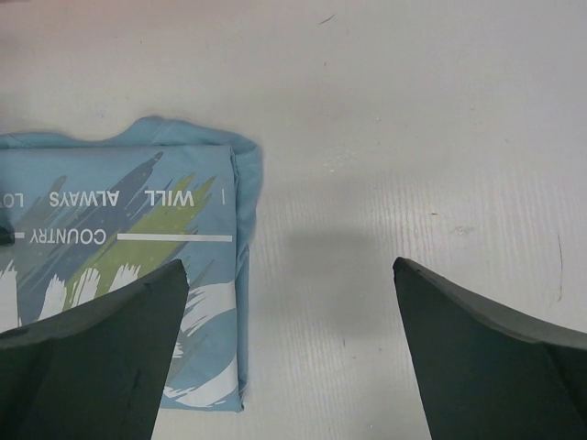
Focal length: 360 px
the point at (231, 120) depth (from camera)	0.29 m.
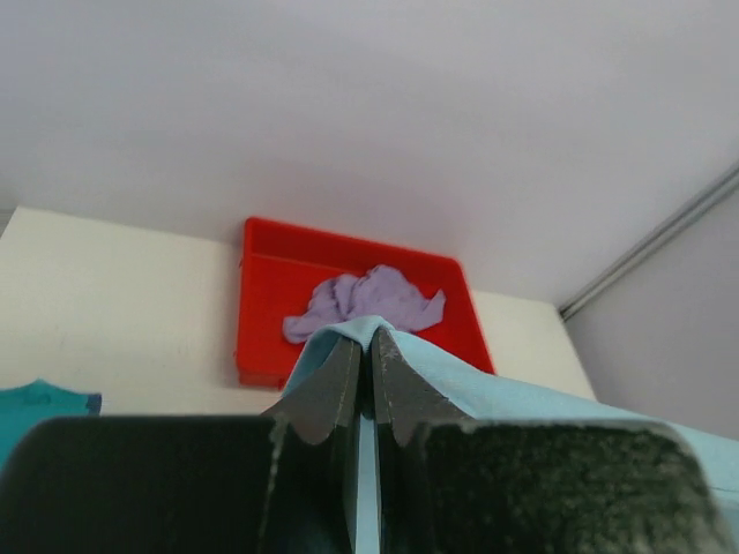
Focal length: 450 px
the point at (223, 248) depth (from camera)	0.81 m.
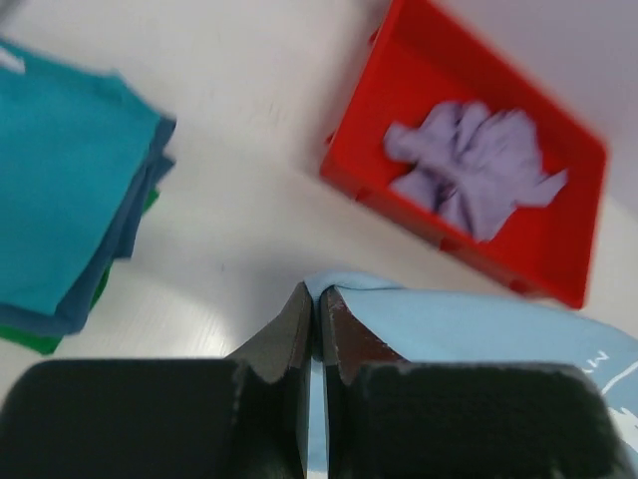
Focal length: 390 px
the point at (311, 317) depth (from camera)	0.11 m.
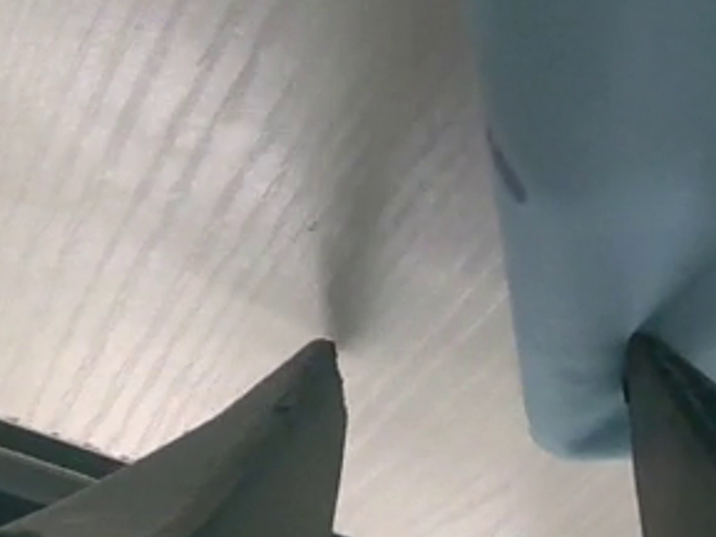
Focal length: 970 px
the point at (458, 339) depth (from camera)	0.15 m.
